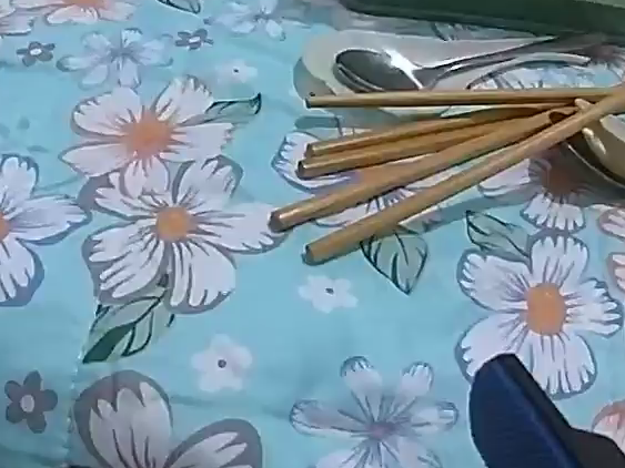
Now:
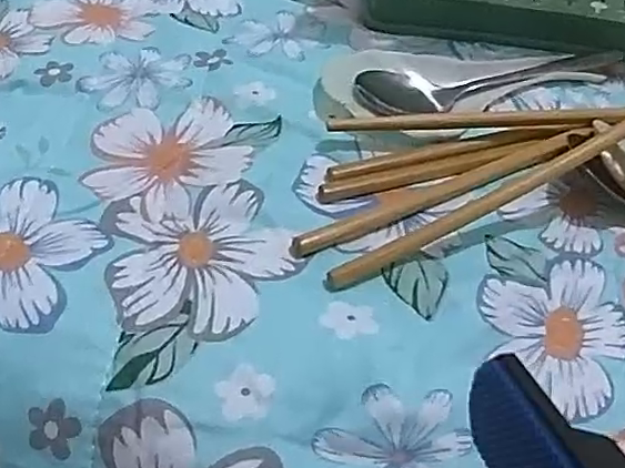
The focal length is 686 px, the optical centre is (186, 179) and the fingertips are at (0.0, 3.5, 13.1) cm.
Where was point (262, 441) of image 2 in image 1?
[239, 414]
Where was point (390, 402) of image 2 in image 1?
[368, 374]
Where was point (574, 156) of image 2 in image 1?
[555, 133]
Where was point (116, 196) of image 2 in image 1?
[95, 172]
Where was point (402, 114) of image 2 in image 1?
[382, 92]
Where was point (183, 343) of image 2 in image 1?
[160, 315]
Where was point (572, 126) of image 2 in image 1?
[554, 105]
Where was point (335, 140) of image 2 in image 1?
[315, 117]
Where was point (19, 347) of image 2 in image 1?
out of view
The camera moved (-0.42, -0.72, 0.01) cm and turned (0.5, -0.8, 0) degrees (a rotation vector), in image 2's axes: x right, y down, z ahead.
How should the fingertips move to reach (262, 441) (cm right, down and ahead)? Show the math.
Same point in image 1: (239, 414)
Lens distortion: too large to triangulate
Estimated depth ~ 19.1 cm
Right of the camera ~ 2.2 cm
Down from the camera ~ 7.8 cm
From the fingertips = (right, down, depth) - fingertips = (2.2, 7.8, 19.1) - (0.0, 3.5, 13.1) = (2.2, 4.3, 6.0) cm
Between the fingers? no
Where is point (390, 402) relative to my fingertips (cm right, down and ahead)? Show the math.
Same point in image 1: (368, 374)
Lens distortion: too large to triangulate
Estimated depth ~ 19.5 cm
Right of the camera ~ 6.2 cm
Down from the camera ~ 6.8 cm
From the fingertips = (right, down, depth) - fingertips = (6.2, 6.8, 19.5) - (0.0, 3.5, 13.1) = (6.2, 3.3, 6.4) cm
Between the fingers? no
